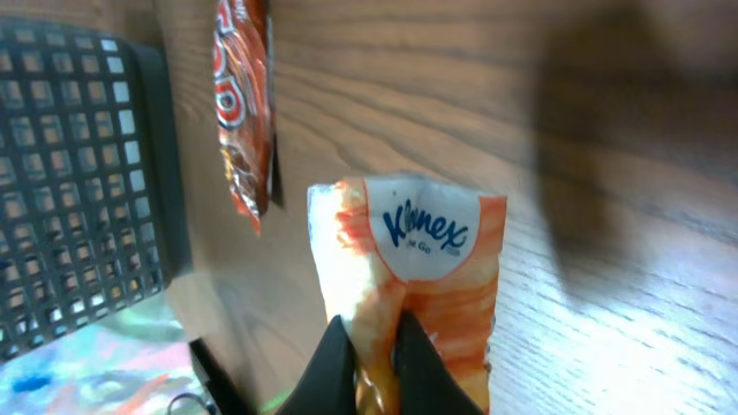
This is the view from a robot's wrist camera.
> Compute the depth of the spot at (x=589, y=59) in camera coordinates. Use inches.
4.3
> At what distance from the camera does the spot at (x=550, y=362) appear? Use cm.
14.1
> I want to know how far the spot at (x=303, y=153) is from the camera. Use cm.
24.5
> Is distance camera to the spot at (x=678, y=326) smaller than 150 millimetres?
yes
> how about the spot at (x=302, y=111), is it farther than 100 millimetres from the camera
yes
